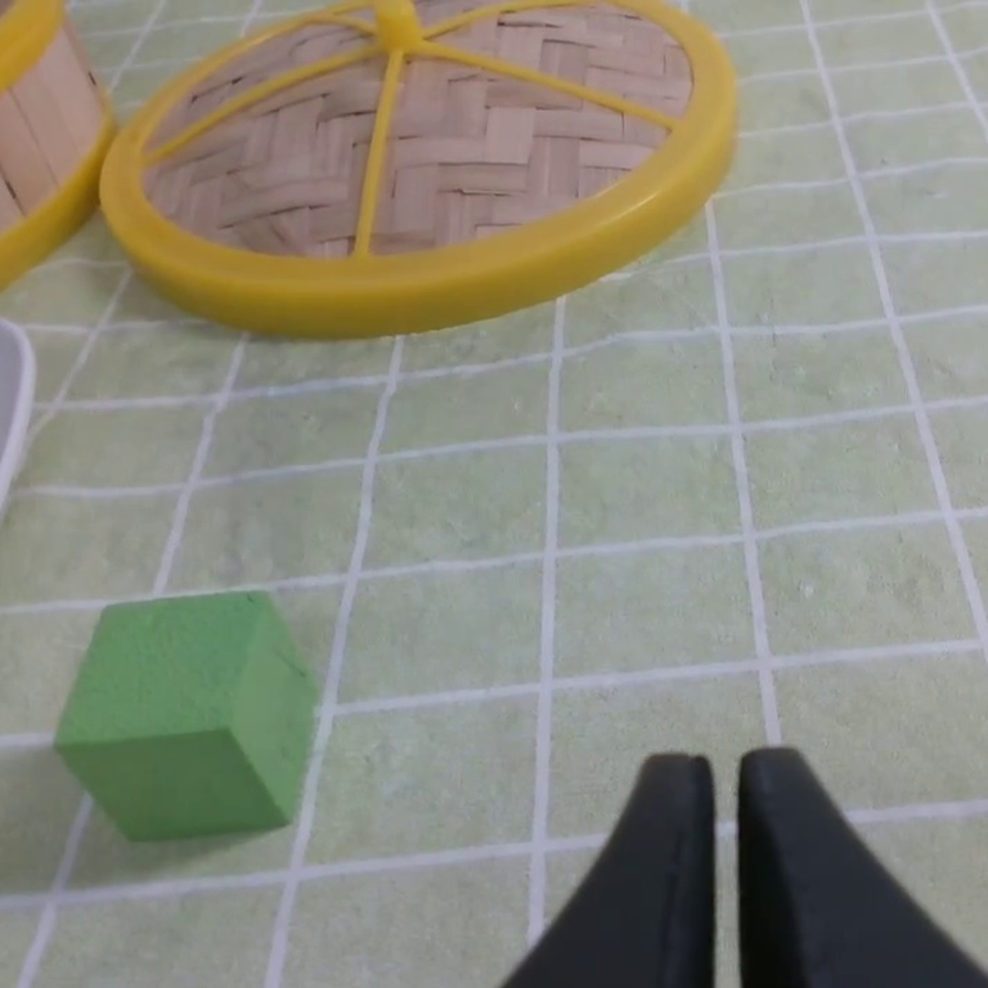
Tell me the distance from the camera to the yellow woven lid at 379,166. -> 40 centimeters
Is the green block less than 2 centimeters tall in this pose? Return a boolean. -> False
